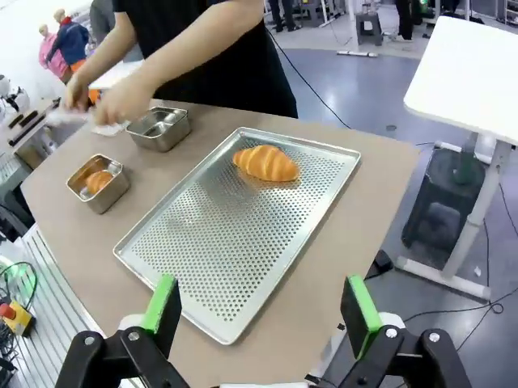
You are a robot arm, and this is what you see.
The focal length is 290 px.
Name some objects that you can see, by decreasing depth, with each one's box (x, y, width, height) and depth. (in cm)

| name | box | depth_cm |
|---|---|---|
| gray plastic stool | [355, 12, 28, 34] | 311.9 |
| white table | [90, 60, 53, 30] | 158.8 |
| gray plastic stool | [401, 149, 84, 103] | 99.4 |
| stainless steel container | [126, 107, 65, 45] | 80.9 |
| white table | [397, 17, 121, 282] | 66.3 |
| golden croissant | [86, 171, 27, 24] | 63.1 |
| stainless steel container | [66, 154, 64, 60] | 58.4 |
| golden croissant | [233, 145, 66, 37] | 52.1 |
| perforated metal tray | [113, 128, 247, 216] | 47.7 |

